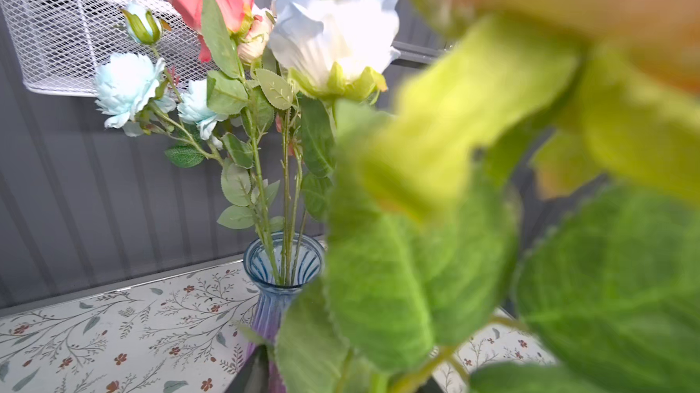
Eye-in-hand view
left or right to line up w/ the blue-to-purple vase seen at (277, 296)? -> Easy: left.
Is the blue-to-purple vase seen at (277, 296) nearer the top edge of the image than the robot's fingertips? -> Yes.
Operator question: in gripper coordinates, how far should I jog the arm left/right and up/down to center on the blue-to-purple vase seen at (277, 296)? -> Move the gripper 5.9 centimeters left and 13.2 centimeters down.
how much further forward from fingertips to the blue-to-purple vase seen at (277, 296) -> That'd be 16.6 centimeters.
